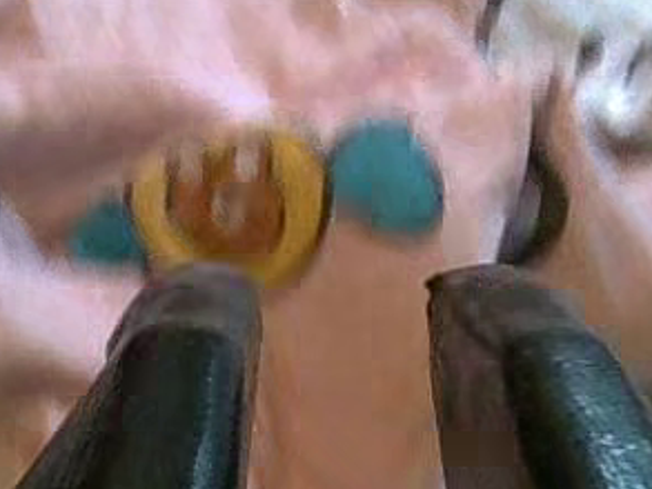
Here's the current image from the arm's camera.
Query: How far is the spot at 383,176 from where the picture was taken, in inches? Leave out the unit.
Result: 11.3
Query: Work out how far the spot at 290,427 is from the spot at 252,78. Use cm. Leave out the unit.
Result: 17.0
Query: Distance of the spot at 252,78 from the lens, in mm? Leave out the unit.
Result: 392
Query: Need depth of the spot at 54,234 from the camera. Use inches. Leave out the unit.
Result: 12.4
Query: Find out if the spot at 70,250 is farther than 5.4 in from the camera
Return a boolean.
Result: True
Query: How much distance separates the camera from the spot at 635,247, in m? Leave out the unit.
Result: 0.316
